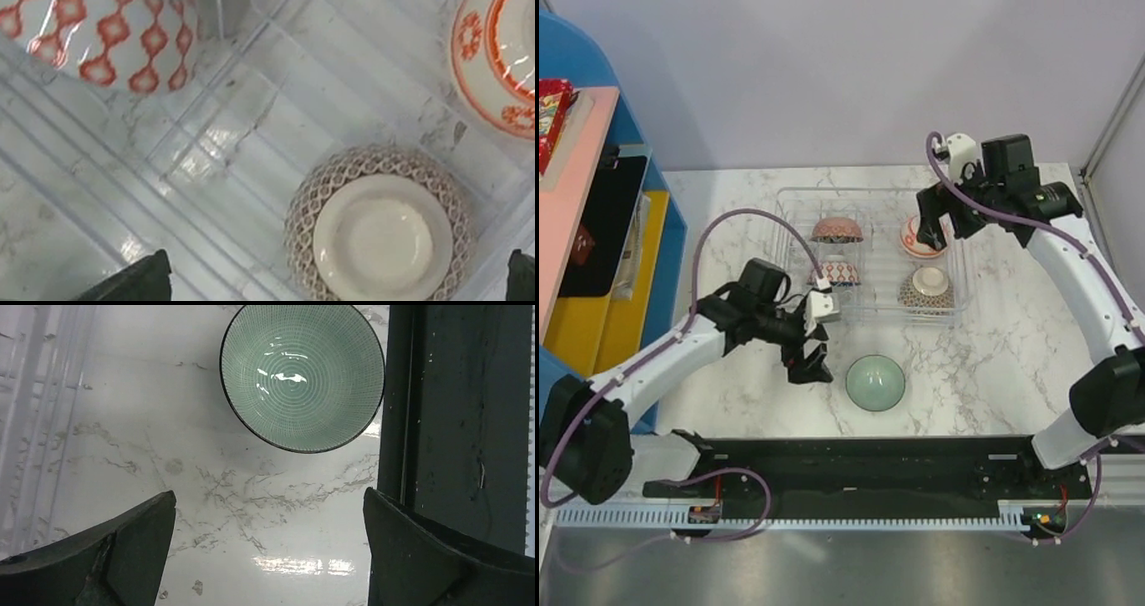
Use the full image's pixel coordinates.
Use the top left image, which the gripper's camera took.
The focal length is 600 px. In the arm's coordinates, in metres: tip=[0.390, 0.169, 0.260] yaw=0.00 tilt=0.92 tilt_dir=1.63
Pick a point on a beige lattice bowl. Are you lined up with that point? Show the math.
Beige lattice bowl: at (380, 237)
Where the gripper would land if lowered straight down: (362, 244)
Gap right in the image ≈ 0.009 m
Gap up in the image ≈ 0.004 m
Image right, in the arm's axes = (cos(yaw), sin(yaw)) = (cos(0.00), sin(0.00)) = (1.000, 0.000)
Image up, in the arm's axes = (-sin(yaw), cos(yaw)) = (0.000, 1.000)
Move = gap right · image right + gap up · image up = 0.009 · (1.000, 0.000) + 0.004 · (0.000, 1.000) = (0.009, 0.004) m
Target = tip + move = (0.390, 0.169) + (0.009, 0.004) = (0.399, 0.173) m
Distance to move = √(0.009² + 0.004²) = 0.010 m
Lined up (within 0.02 m)? 0.010 < 0.02, so yes
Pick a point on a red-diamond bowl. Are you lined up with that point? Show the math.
Red-diamond bowl: at (95, 13)
Where the gripper would land if lowered straight down: (362, 244)
Gap right in the image ≈ -0.124 m
Gap up in the image ≈ 0.111 m
Image right, in the arm's axes = (cos(yaw), sin(yaw)) = (cos(0.00), sin(0.00)) = (1.000, 0.000)
Image up, in the arm's axes = (-sin(yaw), cos(yaw)) = (0.000, 1.000)
Move = gap right · image right + gap up · image up = -0.124 · (1.000, 0.000) + 0.111 · (0.000, 1.000) = (-0.124, 0.111) m
Target = tip + move = (0.390, 0.169) + (-0.124, 0.111) = (0.266, 0.280) m
Distance to move = √((-0.124)² + 0.111²) = 0.166 m
Lined up (within 0.02 m)? 0.166 ≥ 0.02, so no
